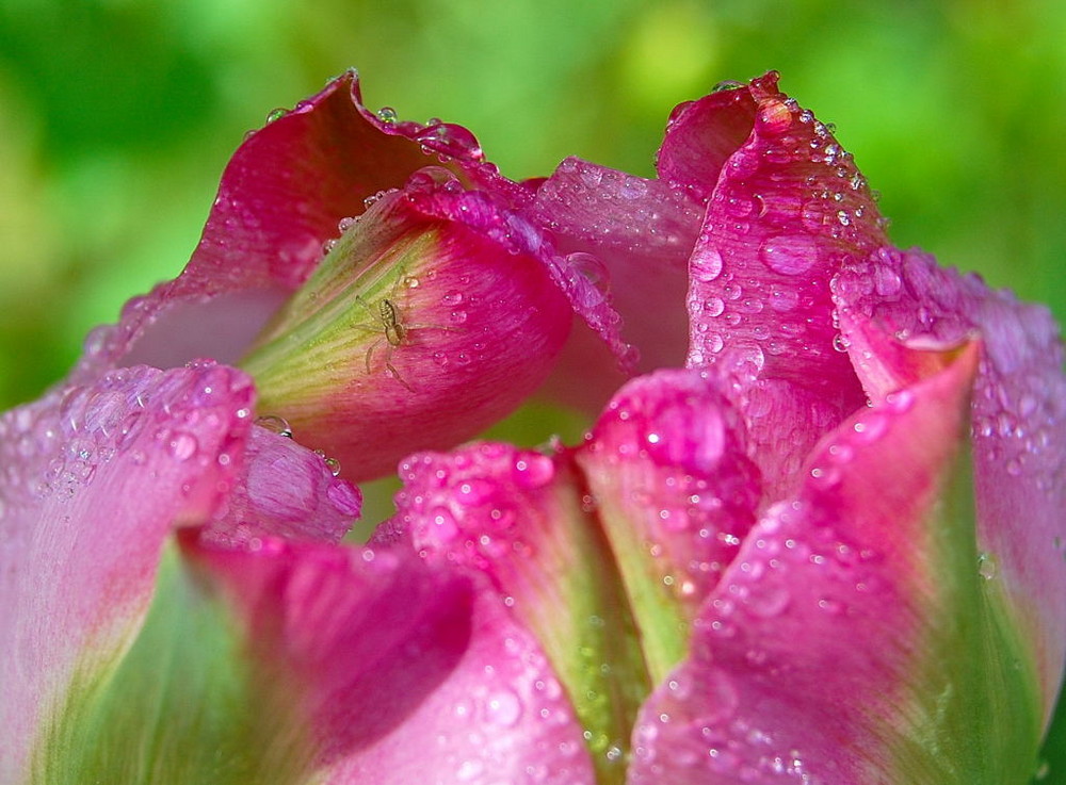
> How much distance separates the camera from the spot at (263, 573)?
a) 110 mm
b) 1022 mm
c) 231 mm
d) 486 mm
a) 110 mm
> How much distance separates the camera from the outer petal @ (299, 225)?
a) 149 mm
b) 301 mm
a) 149 mm
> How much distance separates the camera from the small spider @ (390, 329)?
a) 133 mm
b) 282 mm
a) 133 mm
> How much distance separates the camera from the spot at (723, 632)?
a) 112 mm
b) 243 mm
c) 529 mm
a) 112 mm
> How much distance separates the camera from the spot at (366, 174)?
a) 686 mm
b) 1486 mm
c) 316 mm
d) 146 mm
d) 146 mm
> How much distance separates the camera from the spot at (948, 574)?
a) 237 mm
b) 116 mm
b) 116 mm
